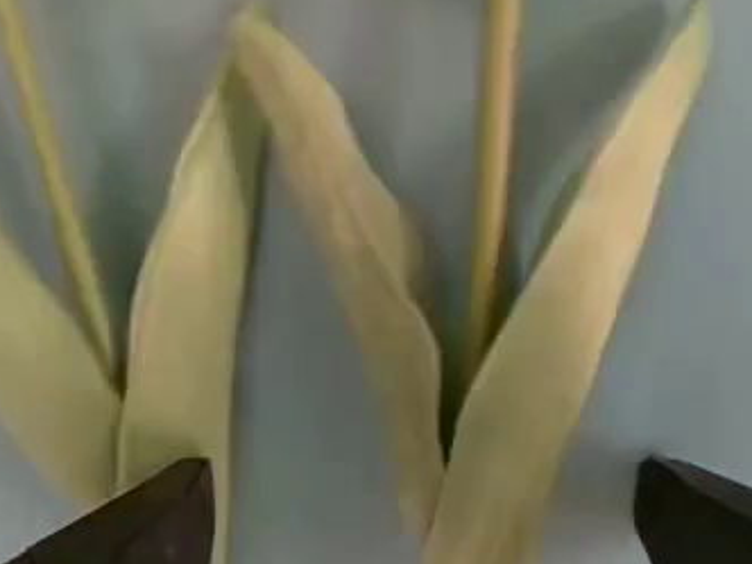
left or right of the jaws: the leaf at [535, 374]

Right

